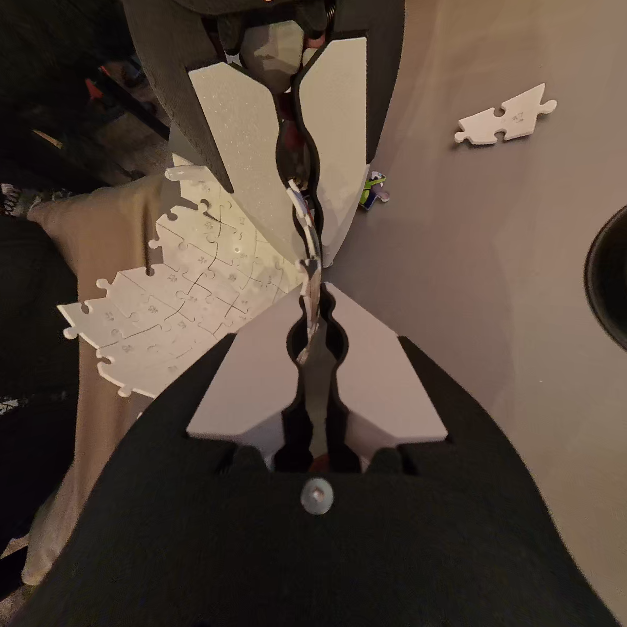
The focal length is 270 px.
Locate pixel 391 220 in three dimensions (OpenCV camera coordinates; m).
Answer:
(0.048, -0.058, 0.165)

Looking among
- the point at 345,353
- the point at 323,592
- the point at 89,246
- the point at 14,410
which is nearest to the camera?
the point at 323,592

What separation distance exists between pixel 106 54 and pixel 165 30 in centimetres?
20.6

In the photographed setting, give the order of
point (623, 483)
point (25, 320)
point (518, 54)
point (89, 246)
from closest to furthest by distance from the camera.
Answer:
point (623, 483), point (518, 54), point (25, 320), point (89, 246)

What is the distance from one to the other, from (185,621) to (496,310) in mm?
156

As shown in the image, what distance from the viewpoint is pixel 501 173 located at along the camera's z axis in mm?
144

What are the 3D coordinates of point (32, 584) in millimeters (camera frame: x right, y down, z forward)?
(-302, 291, 299)

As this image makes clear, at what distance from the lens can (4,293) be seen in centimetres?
24.5

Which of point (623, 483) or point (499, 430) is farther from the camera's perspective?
point (623, 483)

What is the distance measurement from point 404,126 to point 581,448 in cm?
19.5

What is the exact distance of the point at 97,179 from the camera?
16.77 inches

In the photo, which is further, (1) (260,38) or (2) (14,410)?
(2) (14,410)

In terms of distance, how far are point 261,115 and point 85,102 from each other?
0.31 meters

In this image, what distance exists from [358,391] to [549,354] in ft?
0.37

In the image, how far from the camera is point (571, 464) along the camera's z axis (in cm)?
11.8

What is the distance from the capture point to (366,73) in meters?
0.10

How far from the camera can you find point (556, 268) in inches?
5.08

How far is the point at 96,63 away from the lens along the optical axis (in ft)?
0.72

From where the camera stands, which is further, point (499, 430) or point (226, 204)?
point (226, 204)

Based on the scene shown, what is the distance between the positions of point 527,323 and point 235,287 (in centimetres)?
16.8

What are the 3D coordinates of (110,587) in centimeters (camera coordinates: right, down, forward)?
(-2.9, 4.0, 4.0)

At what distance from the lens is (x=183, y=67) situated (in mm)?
91

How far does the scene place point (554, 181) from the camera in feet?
0.44
